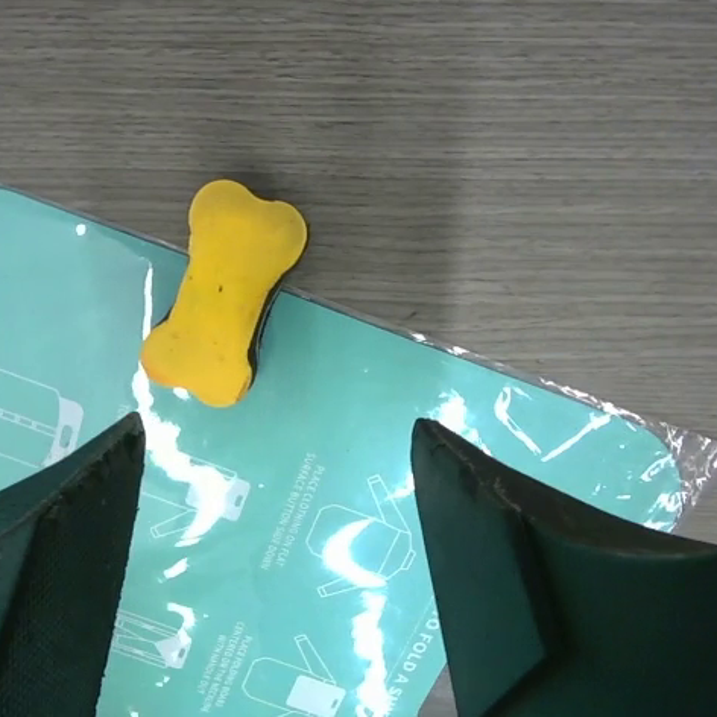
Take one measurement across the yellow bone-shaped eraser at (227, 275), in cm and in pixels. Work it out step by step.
Real size ~ 6.8 cm
Edges: (183, 388), (259, 197)
Size in pixels = sqrt((259 - 183)**2 + (388 - 197)**2) = 206 px
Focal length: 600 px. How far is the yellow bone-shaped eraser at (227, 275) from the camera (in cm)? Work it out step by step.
Depth = focal length * real size / size in pixels = 600 * 6.8 / 206 = 19.8 cm
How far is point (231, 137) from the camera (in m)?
0.20
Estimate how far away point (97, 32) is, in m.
0.19
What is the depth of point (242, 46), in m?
0.19
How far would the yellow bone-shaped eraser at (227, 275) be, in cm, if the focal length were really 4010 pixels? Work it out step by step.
Depth = focal length * real size / size in pixels = 4010 * 6.8 / 206 = 132.4 cm
